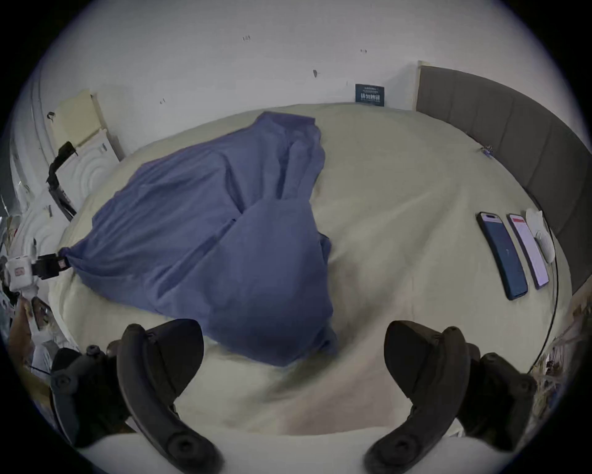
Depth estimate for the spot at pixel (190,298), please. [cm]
18.3
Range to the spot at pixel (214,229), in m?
0.208
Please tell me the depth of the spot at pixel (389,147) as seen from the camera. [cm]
30.8
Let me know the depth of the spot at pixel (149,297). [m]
0.155
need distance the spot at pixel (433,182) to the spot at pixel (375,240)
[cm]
18.3
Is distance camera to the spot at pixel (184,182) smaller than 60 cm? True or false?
True.
